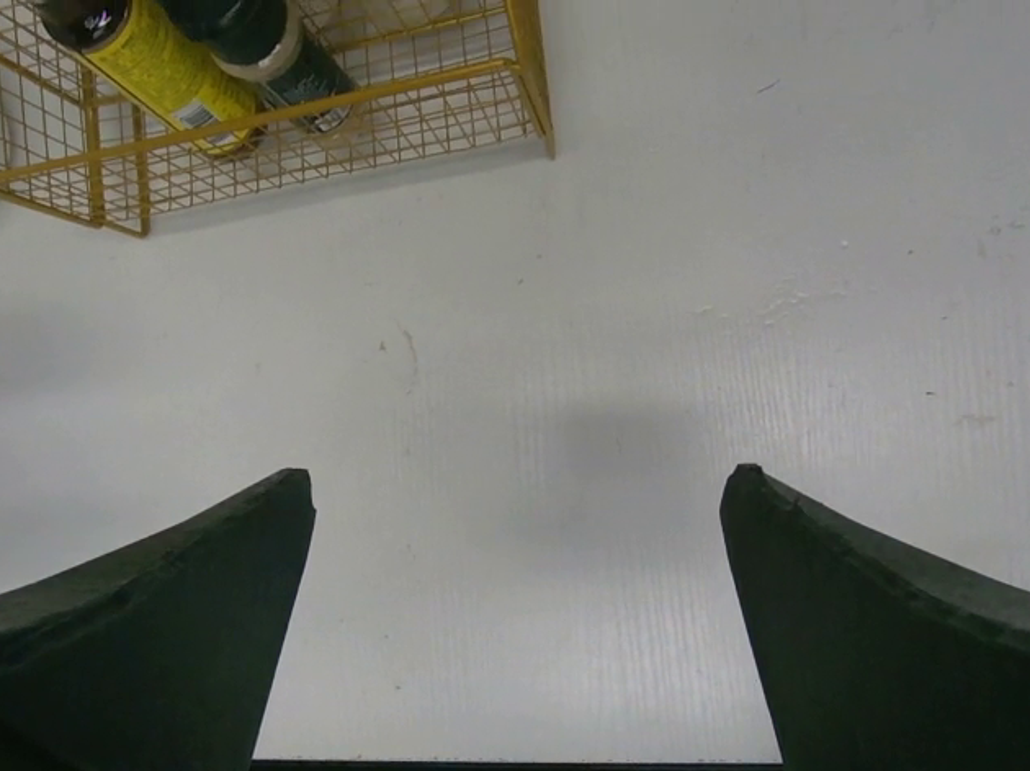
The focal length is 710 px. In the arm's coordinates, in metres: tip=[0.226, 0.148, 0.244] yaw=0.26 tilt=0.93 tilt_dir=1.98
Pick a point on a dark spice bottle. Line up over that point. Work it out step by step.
Dark spice bottle: pixel (254, 33)
Spot straight below the gripper: (607, 448)
Offset right in the picture ≈ -0.123 m
Offset up in the picture ≈ 0.164 m
Picture right, in the arm's axes = (cos(yaw), sin(yaw)) = (cos(0.26), sin(0.26)) = (0.966, 0.257)
Picture up, in the arm's axes = (-sin(yaw), cos(yaw)) = (-0.257, 0.966)
Move = offset right · picture right + offset up · picture up = -0.123 · (0.966, 0.257) + 0.164 · (-0.257, 0.966) = (-0.161, 0.127) m
Target = tip + move = (0.226, 0.148) + (-0.161, 0.127) = (0.065, 0.275) m
Distance to move = √((-0.161)² + 0.127²) = 0.205 m
Already lined up (within 0.02 m)? 0.205 ≥ 0.02, so no
